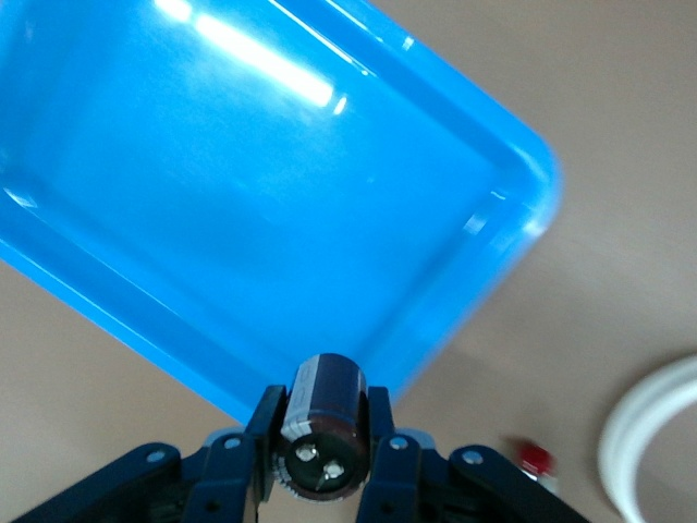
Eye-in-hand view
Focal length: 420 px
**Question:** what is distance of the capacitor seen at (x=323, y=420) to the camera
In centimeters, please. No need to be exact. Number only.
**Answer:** 12

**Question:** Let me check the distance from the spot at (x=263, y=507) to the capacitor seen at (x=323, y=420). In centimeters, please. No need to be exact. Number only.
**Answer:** 28

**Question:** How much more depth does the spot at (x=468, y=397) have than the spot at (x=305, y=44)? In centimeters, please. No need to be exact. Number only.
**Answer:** 5

